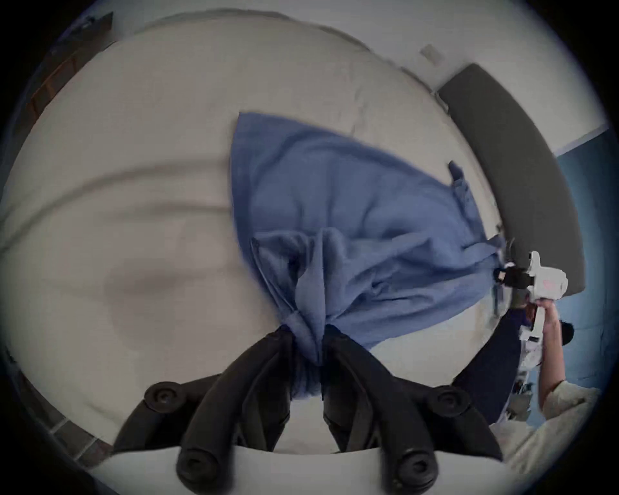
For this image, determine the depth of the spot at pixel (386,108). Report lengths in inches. 13
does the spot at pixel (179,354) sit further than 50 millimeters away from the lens Yes
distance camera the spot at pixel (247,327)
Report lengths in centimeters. 14
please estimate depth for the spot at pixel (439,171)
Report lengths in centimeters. 35
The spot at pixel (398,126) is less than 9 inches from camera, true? No
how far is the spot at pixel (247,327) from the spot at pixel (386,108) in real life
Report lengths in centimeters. 51
